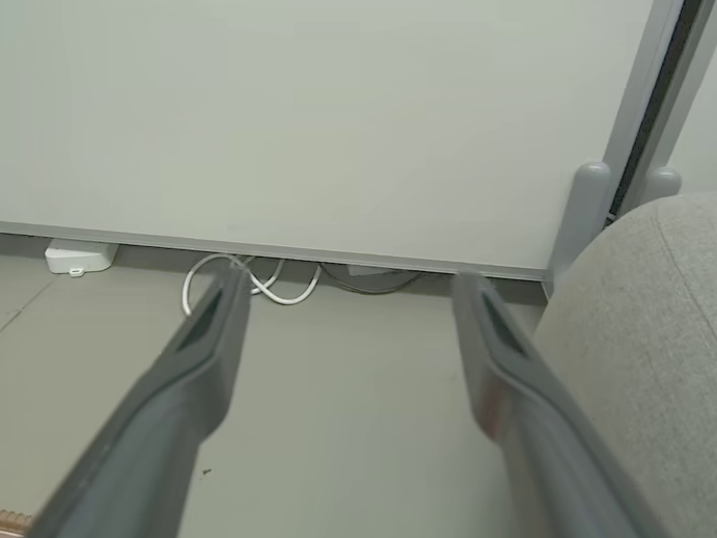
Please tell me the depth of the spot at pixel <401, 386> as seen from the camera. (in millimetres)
Roughly 630 millimetres.

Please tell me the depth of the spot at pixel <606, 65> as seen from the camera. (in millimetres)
Roughly 526 millimetres.

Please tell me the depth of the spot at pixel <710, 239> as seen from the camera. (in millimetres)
Roughly 285 millimetres.

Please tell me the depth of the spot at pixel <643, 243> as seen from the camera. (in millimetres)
Roughly 314 millimetres.

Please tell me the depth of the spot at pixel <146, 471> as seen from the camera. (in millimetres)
Roughly 66 millimetres.

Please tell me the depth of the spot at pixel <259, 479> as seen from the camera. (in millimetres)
Roughly 527 millimetres.

